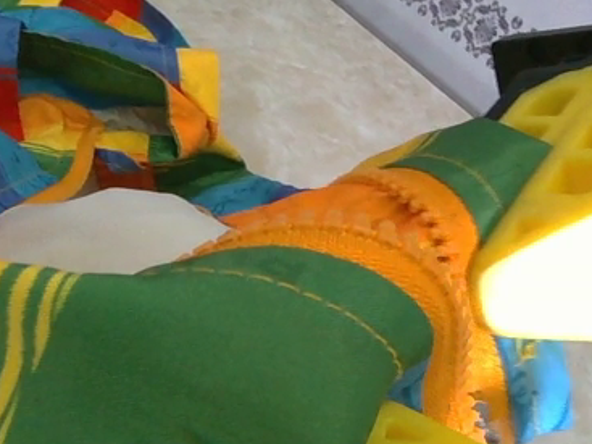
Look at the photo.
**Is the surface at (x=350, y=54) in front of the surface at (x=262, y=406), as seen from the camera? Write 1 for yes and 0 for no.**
0

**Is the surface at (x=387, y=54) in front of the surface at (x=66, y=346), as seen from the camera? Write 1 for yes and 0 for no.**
0

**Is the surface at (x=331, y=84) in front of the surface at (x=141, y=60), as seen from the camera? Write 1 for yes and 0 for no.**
0

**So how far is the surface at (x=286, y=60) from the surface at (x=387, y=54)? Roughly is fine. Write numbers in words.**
Seventeen centimetres

